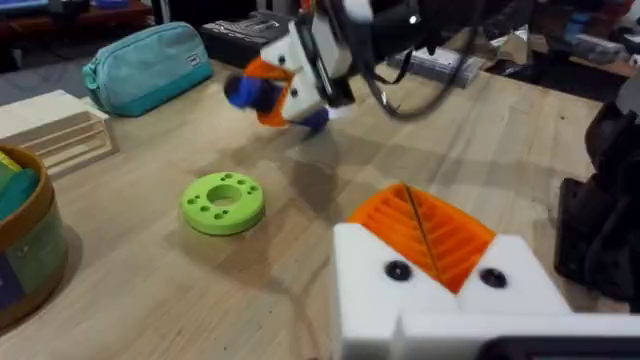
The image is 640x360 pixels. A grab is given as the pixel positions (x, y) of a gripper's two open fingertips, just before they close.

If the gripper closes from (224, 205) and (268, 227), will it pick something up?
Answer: Yes

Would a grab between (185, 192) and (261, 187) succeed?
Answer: Yes

